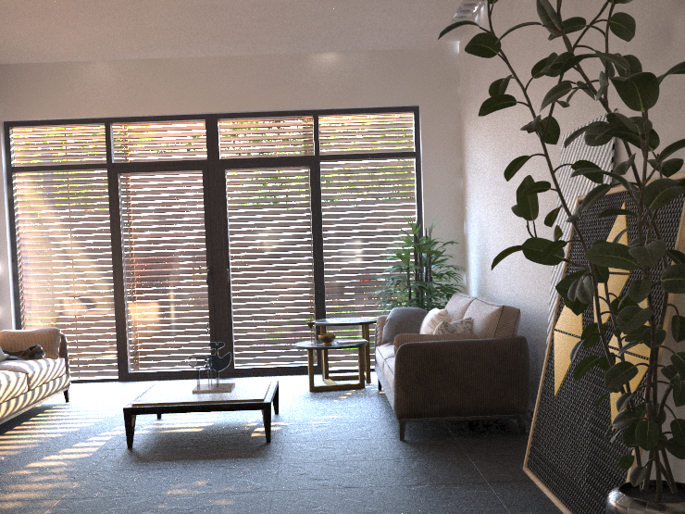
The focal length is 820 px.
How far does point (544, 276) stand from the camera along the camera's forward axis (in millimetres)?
5822

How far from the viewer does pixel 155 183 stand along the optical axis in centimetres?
912

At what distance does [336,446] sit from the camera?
556 centimetres

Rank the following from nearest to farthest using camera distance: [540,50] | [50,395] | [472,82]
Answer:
[540,50], [50,395], [472,82]

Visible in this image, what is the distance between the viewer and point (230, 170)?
9.14 metres

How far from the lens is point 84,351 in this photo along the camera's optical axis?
909cm

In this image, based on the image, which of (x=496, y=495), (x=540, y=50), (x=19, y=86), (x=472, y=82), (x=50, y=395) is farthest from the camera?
(x=19, y=86)

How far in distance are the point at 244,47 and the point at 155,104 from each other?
4.22 ft

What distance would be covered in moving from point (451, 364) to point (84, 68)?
5.56 meters

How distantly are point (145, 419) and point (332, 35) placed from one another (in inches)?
158

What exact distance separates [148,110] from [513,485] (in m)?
6.10

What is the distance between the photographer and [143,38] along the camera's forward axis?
783 centimetres

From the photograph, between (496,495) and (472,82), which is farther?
(472,82)

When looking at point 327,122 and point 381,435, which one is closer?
point 381,435

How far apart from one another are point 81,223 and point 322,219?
8.78 feet

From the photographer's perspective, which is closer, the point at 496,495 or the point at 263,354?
the point at 496,495

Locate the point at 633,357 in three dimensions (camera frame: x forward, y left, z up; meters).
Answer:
(3.55, -1.26, -0.44)

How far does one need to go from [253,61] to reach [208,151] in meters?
1.08

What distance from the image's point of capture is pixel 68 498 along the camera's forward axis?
452 centimetres

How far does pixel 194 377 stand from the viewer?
9059 millimetres

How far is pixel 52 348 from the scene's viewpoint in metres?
7.55

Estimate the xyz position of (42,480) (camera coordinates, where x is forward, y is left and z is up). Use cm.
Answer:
(494, 185, -137)

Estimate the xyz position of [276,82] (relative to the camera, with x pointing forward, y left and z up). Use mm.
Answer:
(8973, 717, 1876)
